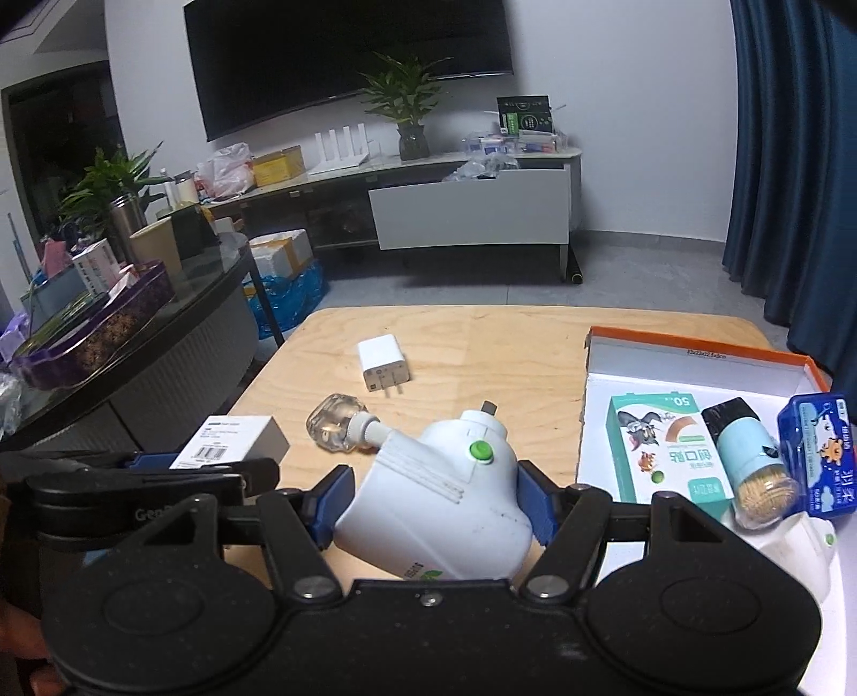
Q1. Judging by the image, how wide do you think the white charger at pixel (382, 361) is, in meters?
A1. 0.038 m

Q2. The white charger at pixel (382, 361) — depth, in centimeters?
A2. 35.3 cm

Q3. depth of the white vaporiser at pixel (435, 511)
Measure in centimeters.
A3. 10.1 cm

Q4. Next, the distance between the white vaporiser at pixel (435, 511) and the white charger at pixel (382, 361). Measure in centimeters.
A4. 26.1 cm

